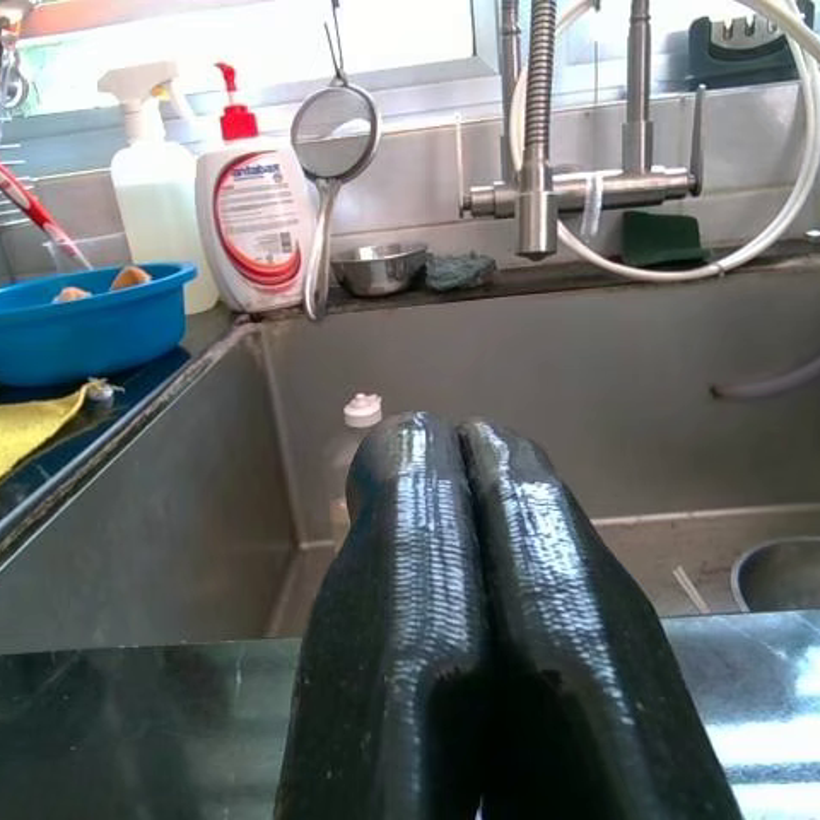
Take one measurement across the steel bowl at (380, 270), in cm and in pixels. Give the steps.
True size ≈ 7.3 cm
Endpoints: (333, 270), (421, 270)
Apparent size = 421 - 333 = 88 px
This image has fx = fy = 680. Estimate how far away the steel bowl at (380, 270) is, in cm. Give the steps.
Depth = focal length · true size / apparent size = 680 · 7.3 / 88 = 56.4 cm
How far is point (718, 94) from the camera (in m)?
0.545
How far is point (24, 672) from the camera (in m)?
0.175
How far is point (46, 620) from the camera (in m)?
0.263
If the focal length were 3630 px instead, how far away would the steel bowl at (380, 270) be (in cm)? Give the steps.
Depth = focal length · true size / apparent size = 3630 · 7.3 / 88 = 301.1 cm
